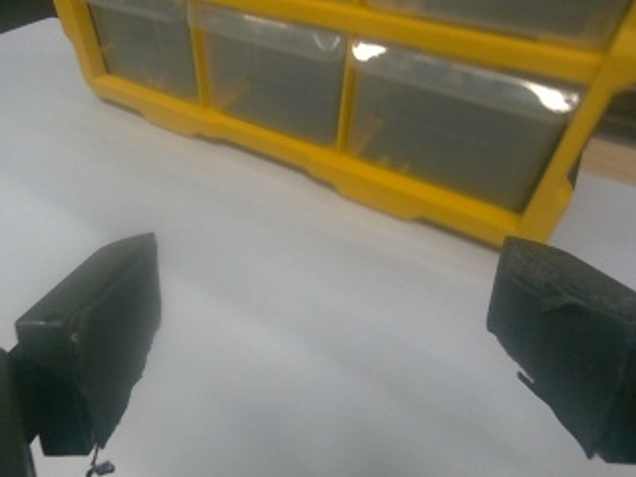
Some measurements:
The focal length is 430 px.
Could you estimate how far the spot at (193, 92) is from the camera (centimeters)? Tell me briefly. Roughly 33.3 centimeters from the viewpoint.
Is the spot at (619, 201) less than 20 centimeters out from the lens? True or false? false
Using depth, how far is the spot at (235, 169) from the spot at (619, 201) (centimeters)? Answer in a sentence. I get 27.5 centimeters.
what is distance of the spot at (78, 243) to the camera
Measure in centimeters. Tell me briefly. Roughly 26.7 centimeters from the viewpoint.
